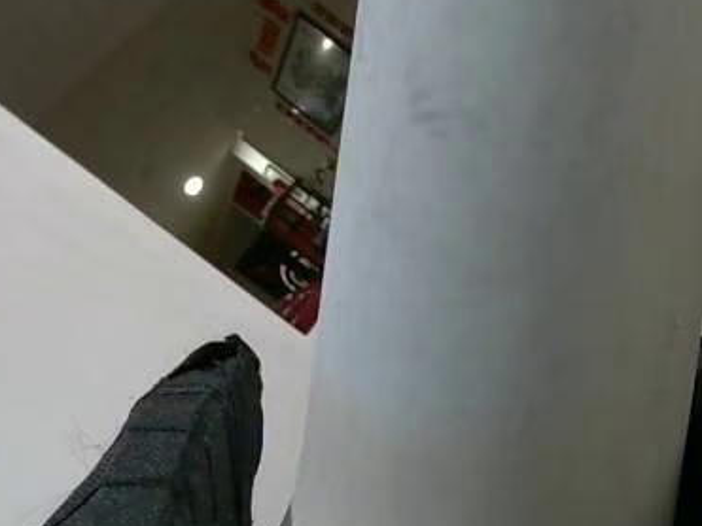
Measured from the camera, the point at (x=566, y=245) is sixty millimetres away.
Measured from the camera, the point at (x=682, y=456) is seventy-one millimetres away.
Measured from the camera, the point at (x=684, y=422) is seventy millimetres away.
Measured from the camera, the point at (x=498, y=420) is sixty-one millimetres away.
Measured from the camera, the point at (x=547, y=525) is sixty-three millimetres away.
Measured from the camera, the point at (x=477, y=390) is sixty-one millimetres away.
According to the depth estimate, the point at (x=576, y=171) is fifty-nine millimetres from the camera.
